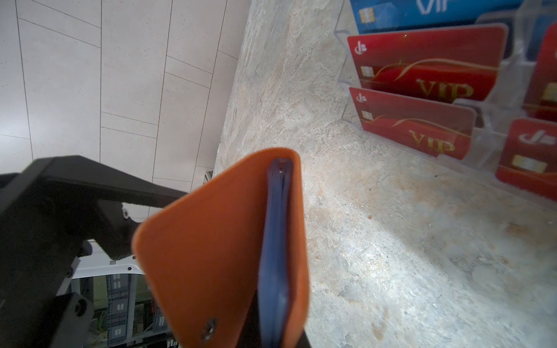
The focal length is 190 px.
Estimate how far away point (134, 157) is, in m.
0.589
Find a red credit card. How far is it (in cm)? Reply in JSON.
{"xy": [428, 126], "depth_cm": 12.7}
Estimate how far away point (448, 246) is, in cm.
13.9
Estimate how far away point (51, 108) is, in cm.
46.8
